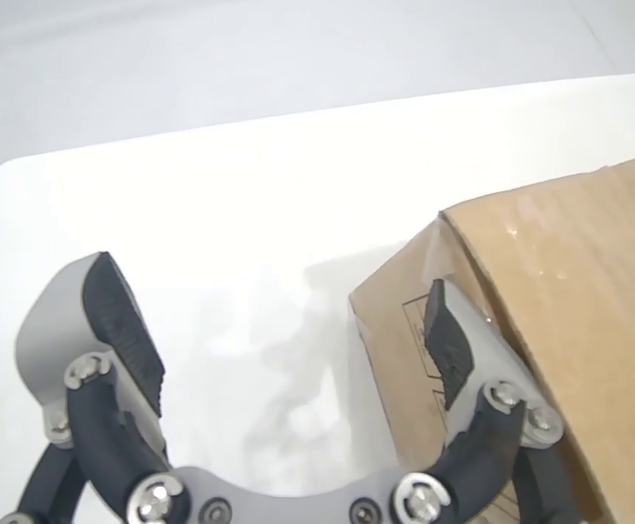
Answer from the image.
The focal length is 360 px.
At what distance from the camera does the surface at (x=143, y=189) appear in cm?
27.1

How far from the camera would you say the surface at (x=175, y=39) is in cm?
102.7

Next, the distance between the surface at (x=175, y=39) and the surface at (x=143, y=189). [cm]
101.5

